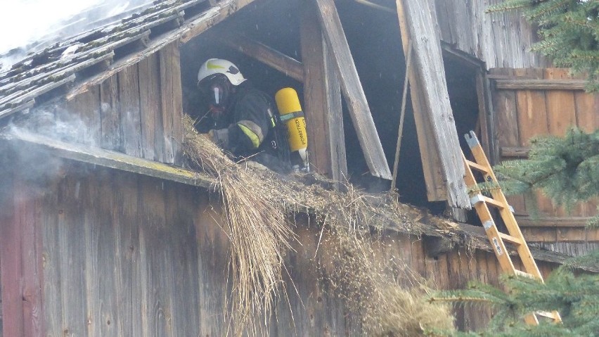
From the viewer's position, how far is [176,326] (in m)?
12.2

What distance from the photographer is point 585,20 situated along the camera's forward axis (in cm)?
772

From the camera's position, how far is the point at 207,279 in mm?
12859

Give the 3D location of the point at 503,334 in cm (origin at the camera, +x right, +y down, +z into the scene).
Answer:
(85, 69, 702)

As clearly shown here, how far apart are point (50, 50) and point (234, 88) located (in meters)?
4.67

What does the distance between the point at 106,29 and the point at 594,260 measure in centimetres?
471

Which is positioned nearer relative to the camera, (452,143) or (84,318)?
(84,318)

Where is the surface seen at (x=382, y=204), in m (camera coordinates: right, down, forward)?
(0.78, 0.34, 15.79)

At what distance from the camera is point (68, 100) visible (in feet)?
32.7

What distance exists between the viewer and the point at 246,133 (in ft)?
48.2

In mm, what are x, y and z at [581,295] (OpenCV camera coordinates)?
(1223, 551, 7273)

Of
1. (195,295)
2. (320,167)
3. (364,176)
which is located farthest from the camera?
(364,176)

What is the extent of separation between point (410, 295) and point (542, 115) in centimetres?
536

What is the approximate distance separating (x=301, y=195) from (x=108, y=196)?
2701 mm

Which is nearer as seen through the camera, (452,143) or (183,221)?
(183,221)

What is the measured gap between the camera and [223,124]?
16.2m

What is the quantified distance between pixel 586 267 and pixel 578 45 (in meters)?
11.4

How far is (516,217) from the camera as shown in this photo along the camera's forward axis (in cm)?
1862

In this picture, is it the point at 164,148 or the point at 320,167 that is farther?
the point at 320,167

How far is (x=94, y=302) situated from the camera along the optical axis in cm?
1092

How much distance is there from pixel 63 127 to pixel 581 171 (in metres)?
3.72

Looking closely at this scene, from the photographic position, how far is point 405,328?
46.2 ft

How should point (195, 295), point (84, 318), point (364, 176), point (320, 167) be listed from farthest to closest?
point (364, 176), point (320, 167), point (195, 295), point (84, 318)
